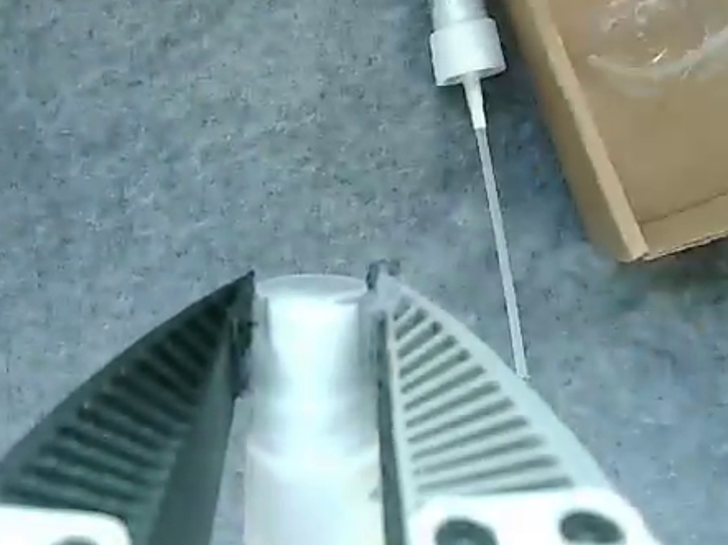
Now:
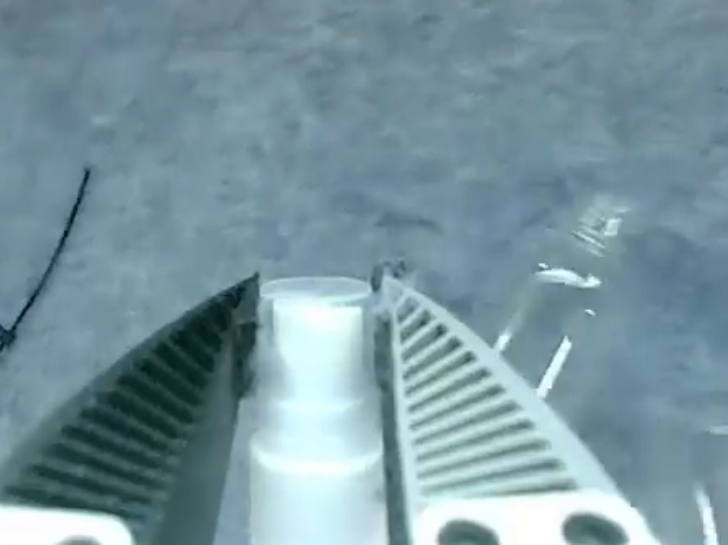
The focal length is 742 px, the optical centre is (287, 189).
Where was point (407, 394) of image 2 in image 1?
on the gripper
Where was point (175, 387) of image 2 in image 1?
on the gripper
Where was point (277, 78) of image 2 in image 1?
out of view
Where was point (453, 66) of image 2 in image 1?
[98, 277]
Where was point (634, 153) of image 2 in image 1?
hidden
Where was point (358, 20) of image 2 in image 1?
[4, 259]
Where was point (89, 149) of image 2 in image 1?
out of view
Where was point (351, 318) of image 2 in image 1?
moved
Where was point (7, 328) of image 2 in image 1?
out of view
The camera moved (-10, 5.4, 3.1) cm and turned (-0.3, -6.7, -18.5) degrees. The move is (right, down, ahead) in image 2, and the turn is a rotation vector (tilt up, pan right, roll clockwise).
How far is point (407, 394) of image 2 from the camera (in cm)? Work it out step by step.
Match in image 1: it moves with the camera, so can't triangulate
Depth ~ 10.3 cm
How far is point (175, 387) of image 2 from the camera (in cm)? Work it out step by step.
Match in image 1: it moves with the camera, so can't triangulate
Depth ~ 10.5 cm
